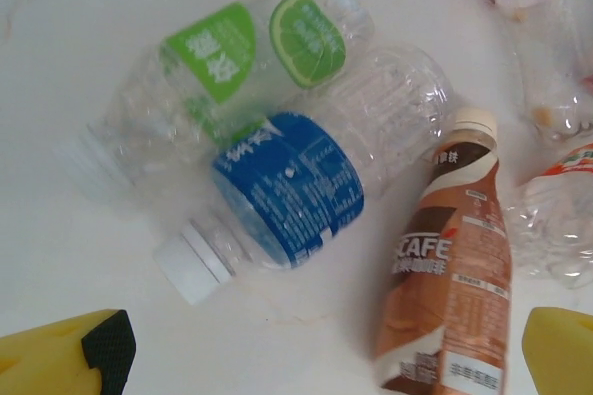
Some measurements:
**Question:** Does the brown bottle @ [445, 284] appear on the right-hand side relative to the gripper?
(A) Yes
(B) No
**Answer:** A

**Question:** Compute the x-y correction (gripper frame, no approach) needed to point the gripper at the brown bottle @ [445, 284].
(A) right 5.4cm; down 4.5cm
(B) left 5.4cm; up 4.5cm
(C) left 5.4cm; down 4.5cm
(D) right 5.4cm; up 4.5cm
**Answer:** A

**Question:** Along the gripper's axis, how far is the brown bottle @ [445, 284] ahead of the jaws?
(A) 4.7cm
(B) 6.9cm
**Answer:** B

